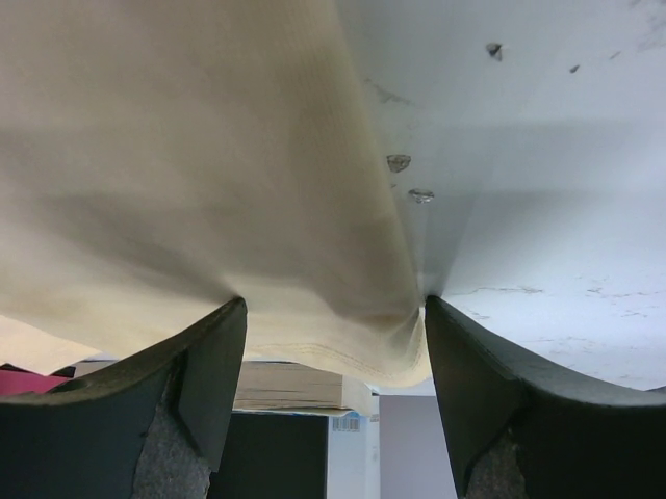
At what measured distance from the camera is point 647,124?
0.218 feet

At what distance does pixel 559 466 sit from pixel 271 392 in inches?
8.58

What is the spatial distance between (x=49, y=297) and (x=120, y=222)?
67 mm

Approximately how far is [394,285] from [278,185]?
0.05 metres

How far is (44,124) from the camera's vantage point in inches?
2.78

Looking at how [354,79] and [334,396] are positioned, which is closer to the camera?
[354,79]

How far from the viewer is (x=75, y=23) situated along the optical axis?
0.05 metres

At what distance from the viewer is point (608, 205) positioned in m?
0.09

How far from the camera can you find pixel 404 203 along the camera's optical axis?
0.09 m

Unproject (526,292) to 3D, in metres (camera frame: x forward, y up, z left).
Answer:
(0.136, -0.014, -0.063)

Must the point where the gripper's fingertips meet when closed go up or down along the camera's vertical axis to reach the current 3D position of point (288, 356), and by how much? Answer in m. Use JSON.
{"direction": "down", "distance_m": 0.030}

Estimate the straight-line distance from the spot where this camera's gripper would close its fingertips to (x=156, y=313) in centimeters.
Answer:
6.6

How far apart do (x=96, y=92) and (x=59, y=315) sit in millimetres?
119

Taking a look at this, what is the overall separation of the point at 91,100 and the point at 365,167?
0.05 metres

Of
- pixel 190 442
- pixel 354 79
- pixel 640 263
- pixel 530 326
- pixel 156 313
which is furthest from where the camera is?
pixel 530 326

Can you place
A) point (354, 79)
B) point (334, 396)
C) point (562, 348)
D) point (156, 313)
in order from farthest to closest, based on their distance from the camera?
point (334, 396) → point (562, 348) → point (156, 313) → point (354, 79)

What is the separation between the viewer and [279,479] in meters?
0.36

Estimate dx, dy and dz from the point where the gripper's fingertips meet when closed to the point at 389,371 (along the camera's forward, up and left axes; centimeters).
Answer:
(2.9, -3.4, -2.4)

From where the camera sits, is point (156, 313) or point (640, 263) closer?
point (640, 263)

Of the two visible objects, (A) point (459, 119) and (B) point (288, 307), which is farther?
(B) point (288, 307)

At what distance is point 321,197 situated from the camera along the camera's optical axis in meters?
0.08

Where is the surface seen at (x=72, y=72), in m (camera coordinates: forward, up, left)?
(0.061, 0.027, 0.040)

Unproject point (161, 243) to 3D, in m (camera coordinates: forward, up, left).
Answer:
(0.106, 0.002, 0.046)

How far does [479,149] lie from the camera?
74 millimetres

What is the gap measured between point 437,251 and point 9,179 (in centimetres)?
10.2

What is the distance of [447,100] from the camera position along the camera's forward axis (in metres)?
0.06

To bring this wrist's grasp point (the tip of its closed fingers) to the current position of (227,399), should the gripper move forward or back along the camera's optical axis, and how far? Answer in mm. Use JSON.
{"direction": "back", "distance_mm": 31}
